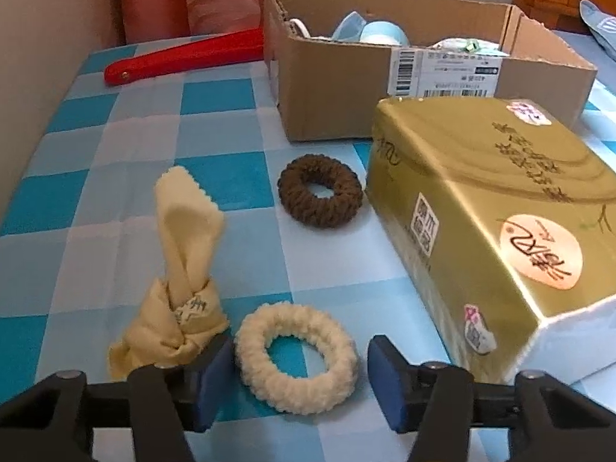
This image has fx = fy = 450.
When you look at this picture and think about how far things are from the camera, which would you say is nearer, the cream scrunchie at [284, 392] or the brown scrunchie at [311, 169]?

the cream scrunchie

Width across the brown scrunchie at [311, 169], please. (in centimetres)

4.4 cm

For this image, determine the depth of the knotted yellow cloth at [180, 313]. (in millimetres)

157 mm

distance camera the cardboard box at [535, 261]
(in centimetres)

12.2 cm

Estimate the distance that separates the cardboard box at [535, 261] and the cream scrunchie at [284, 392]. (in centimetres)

9.1 cm

